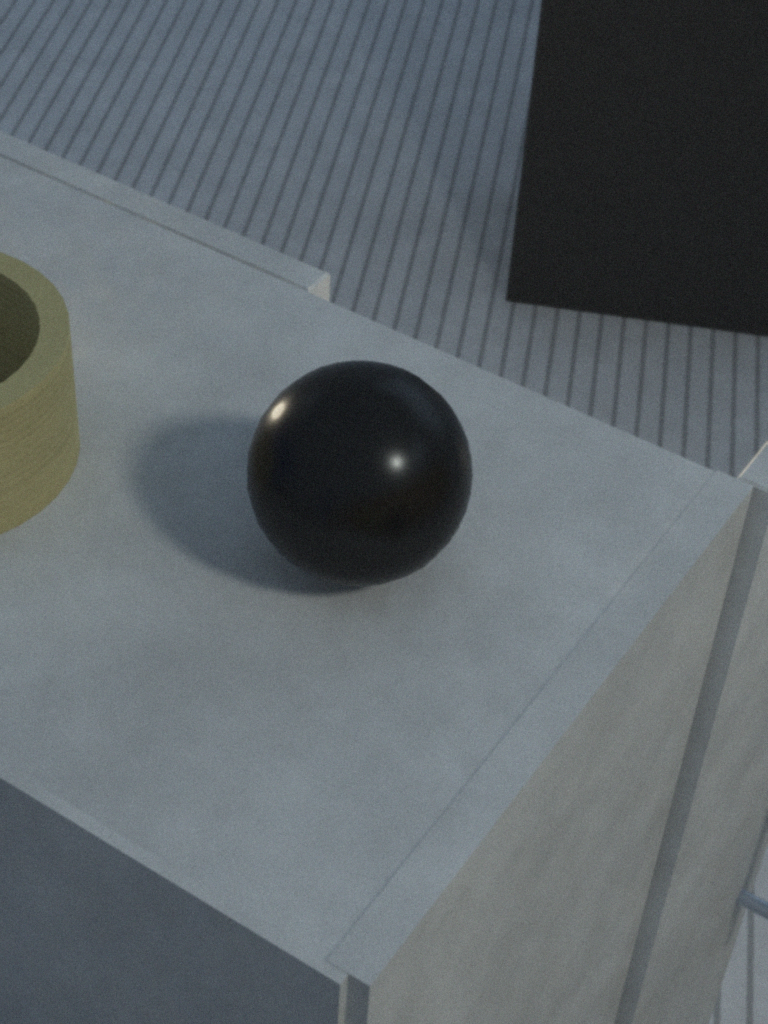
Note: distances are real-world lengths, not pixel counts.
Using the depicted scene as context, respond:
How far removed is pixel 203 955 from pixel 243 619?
0.102 metres

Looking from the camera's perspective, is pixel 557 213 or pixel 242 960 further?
pixel 557 213

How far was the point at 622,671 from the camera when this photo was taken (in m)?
0.536

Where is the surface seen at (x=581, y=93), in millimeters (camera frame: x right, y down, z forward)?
(281, -596, 2563)

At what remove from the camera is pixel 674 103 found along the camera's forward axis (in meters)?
2.551

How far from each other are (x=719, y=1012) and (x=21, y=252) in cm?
149.8

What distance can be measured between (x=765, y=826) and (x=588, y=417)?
0.378m

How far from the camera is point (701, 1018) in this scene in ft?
3.366

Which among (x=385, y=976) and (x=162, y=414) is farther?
(x=162, y=414)

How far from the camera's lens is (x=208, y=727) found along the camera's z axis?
50.2cm

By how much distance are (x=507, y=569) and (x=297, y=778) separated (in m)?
0.104

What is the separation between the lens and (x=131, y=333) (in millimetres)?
629

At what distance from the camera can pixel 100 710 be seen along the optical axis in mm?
505

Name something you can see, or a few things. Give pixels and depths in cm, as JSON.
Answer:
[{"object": "ball", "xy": [359, 473], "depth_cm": 49.9}]

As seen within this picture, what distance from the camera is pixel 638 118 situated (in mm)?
2576

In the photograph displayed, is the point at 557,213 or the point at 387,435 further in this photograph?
the point at 557,213

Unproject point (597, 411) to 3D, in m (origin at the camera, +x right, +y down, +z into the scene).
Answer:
(0.314, -0.148, 2.648)

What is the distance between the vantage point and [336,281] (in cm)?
284.9
